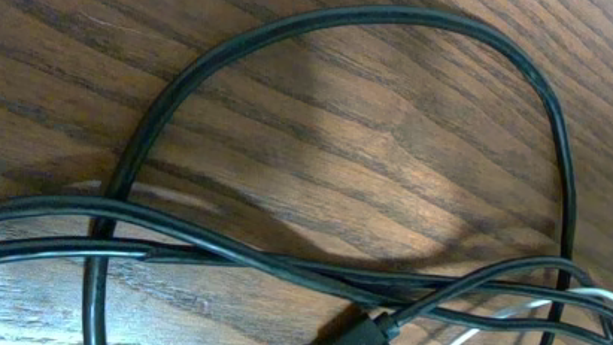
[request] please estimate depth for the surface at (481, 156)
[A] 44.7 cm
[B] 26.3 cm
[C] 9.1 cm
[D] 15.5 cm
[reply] [D]
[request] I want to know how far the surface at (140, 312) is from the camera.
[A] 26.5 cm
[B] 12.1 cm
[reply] [B]
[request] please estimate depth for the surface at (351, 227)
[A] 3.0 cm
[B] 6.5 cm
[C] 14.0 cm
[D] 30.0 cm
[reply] [C]
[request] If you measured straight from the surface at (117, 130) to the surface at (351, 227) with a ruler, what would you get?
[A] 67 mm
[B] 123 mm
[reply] [A]
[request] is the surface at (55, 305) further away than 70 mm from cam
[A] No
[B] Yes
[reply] [B]
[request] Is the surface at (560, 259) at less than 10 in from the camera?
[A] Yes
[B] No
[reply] [A]
